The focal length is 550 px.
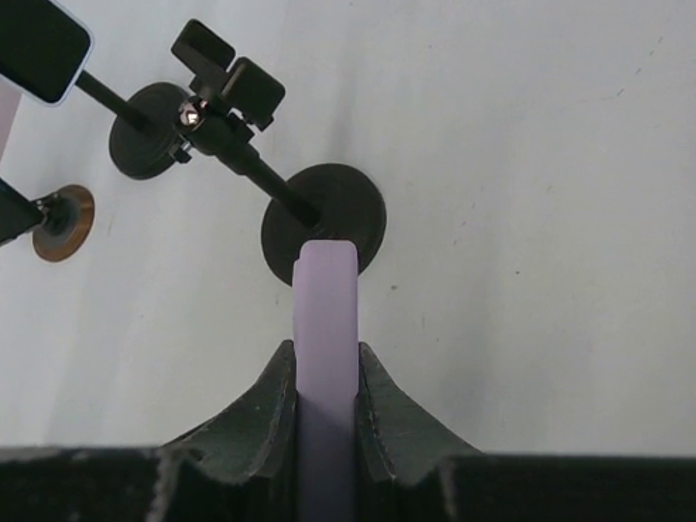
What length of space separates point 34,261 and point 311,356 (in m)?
0.63

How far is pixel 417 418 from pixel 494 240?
330 mm

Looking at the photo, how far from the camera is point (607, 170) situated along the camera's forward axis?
0.39 metres

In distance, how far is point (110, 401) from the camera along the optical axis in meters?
0.51

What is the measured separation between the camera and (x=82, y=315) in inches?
22.07

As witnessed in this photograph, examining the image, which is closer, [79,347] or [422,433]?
[422,433]

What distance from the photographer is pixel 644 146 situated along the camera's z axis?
1.261 ft

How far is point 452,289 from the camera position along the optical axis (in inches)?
15.98

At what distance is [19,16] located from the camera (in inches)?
16.46

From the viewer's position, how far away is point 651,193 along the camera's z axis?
0.37 meters

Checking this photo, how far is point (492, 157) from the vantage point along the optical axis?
1.407 feet

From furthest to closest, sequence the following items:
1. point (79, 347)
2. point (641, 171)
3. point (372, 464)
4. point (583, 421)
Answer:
1. point (79, 347)
2. point (641, 171)
3. point (583, 421)
4. point (372, 464)

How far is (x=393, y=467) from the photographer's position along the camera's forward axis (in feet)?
0.23

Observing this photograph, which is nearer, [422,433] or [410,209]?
[422,433]

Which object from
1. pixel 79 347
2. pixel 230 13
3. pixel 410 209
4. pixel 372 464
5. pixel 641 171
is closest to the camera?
pixel 372 464

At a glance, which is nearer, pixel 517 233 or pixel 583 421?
pixel 583 421

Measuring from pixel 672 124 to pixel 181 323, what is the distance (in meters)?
0.42

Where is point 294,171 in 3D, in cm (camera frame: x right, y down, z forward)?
(-4.9, -8.1, 50.5)

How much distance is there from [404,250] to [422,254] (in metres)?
0.02

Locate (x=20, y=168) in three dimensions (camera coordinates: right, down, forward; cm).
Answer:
(-41.9, -11.8, 69.8)

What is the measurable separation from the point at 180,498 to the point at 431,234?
0.40 meters

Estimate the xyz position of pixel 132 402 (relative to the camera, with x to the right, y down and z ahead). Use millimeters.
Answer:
(-199, 131, 496)

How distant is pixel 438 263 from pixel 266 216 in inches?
6.30
